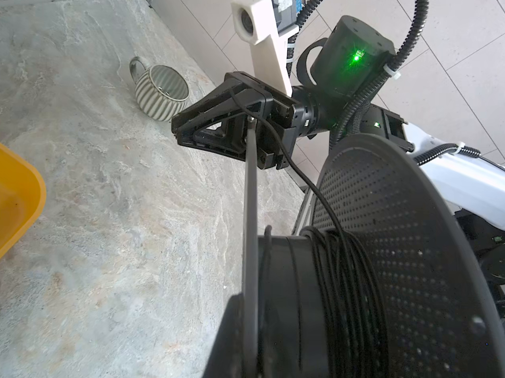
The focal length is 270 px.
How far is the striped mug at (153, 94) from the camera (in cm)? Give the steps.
Actual size: about 10.0 cm
Edge pixels: (147, 114), (163, 65)
Apparent size = sqrt((163 - 147)^2 + (114 - 65)^2) = 52 px
Distance = focal length * actual size / apparent size = 270 * 10.0 / 52 = 51.9 cm
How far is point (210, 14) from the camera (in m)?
0.73
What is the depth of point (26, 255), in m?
0.34
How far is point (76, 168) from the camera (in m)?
0.42
